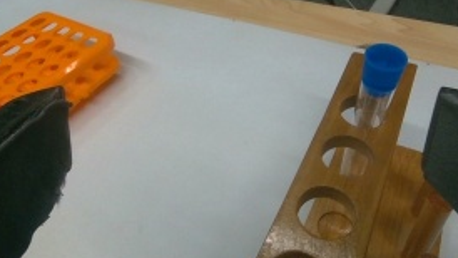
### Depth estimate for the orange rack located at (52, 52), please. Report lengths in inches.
13.7 in

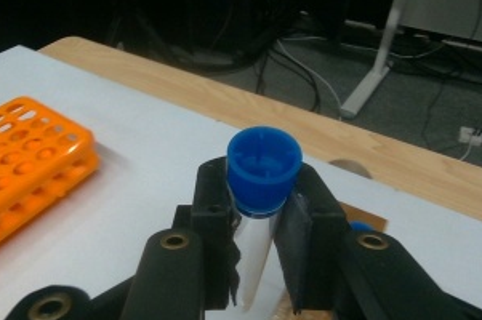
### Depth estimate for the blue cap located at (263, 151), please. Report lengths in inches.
3.3 in

